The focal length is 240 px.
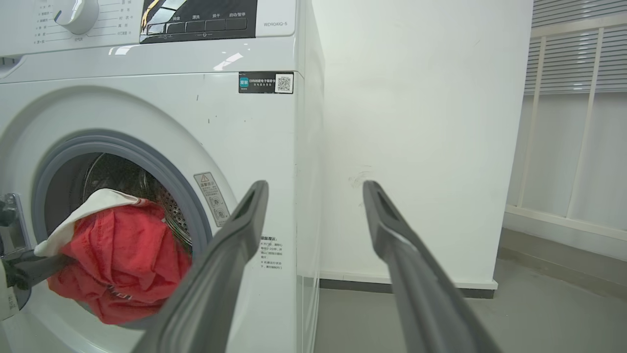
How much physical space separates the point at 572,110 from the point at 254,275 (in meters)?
1.670

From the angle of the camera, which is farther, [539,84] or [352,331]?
[539,84]

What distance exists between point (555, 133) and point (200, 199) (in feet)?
5.461

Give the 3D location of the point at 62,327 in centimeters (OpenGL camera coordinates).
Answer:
(-47.7, -29.4, -43.2)

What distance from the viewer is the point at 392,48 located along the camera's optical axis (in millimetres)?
832

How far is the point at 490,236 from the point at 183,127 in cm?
107.5

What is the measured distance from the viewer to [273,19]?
0.280 meters

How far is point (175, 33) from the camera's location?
0.295m

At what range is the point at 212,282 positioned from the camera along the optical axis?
6.6 cm

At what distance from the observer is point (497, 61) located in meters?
0.796

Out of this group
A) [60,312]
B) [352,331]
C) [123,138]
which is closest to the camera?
[123,138]

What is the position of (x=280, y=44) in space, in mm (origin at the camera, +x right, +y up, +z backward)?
(-37, 151, -281)

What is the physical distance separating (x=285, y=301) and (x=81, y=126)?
1.305ft

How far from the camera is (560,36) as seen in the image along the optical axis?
1100 millimetres

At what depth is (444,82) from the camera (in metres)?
0.831

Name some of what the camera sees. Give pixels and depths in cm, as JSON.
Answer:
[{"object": "clothes", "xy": [122, 260], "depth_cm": 32.0}, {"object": "white wall", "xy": [421, 137], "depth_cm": 87.4}, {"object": "slatted panel", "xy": [570, 68], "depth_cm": 110.7}]

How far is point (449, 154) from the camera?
87.2cm

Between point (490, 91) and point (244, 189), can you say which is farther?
point (490, 91)
